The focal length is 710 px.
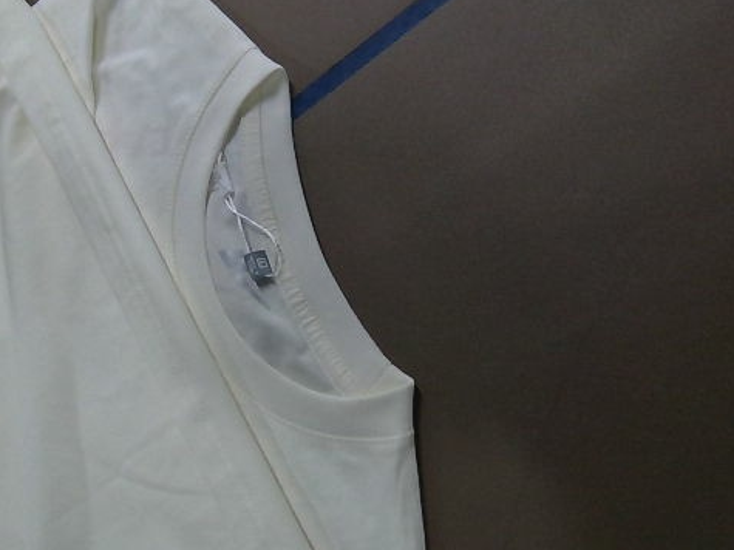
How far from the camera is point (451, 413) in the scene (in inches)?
12.35

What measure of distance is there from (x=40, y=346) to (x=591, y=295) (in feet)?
0.985

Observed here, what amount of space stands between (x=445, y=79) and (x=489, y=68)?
0.020 meters

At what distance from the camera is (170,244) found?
0.370m

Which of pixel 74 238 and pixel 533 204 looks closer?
pixel 533 204

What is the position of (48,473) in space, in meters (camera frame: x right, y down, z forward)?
(-0.180, 0.112, 0.397)

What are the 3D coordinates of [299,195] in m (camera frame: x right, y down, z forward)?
(-0.033, -0.038, 0.344)

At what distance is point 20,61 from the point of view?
16.64 inches

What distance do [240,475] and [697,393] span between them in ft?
0.690

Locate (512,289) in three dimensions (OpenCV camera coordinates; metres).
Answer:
(0.062, 0.006, 0.307)

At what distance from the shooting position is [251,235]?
0.353 metres

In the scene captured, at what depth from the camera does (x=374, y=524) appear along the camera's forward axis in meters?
0.320

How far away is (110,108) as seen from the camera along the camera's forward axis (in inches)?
15.42

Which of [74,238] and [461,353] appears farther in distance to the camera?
[74,238]

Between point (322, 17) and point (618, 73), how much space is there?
141mm

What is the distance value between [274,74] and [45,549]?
0.291 metres

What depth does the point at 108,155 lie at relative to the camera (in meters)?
0.390

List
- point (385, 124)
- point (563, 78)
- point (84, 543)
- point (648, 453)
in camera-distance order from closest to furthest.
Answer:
point (648, 453)
point (563, 78)
point (385, 124)
point (84, 543)

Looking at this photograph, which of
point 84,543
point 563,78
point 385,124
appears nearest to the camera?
point 563,78

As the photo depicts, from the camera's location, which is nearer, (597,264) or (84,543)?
(597,264)

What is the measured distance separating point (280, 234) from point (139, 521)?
171mm

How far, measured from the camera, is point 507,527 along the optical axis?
302 millimetres

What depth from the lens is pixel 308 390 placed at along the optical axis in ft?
1.108
